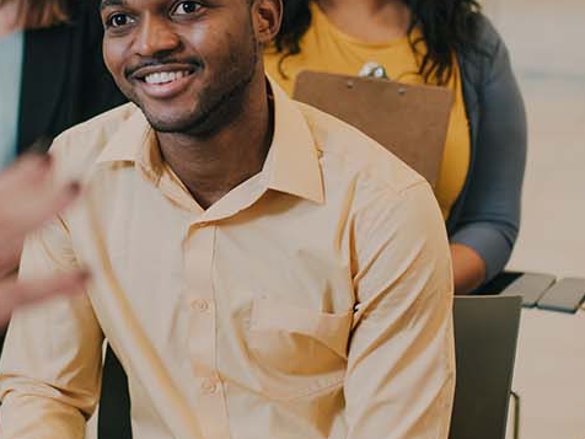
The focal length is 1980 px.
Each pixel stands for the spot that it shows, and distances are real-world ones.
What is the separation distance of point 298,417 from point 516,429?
112 centimetres

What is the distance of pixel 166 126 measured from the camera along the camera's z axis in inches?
93.4

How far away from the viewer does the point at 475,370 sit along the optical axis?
2481 millimetres

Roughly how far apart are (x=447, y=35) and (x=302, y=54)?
0.81ft

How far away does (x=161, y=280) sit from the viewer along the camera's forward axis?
2.36m

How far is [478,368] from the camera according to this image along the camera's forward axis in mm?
2481

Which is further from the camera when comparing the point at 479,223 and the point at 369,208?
the point at 479,223

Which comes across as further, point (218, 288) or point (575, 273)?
point (575, 273)

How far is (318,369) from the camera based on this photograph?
237 centimetres

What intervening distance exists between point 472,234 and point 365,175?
2.99 ft

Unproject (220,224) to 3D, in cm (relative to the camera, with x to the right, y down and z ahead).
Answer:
(-9, 1, 235)

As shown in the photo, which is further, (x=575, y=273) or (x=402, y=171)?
(x=575, y=273)

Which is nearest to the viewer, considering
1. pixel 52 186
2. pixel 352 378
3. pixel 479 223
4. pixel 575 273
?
pixel 52 186

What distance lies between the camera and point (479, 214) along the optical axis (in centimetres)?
331

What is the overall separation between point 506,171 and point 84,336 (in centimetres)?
111

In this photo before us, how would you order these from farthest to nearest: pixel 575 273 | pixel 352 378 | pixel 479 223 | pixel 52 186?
1. pixel 575 273
2. pixel 479 223
3. pixel 352 378
4. pixel 52 186

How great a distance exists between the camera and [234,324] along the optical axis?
2.35m

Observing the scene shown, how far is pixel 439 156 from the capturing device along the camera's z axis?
9.99 ft

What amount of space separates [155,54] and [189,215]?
20cm

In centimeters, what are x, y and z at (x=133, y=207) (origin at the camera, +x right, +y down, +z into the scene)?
(-19, -1, 239)

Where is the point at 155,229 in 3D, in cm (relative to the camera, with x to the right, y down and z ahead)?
(-16, 1, 237)

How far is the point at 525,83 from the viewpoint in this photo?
26.5 ft

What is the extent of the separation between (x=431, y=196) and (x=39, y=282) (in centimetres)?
135
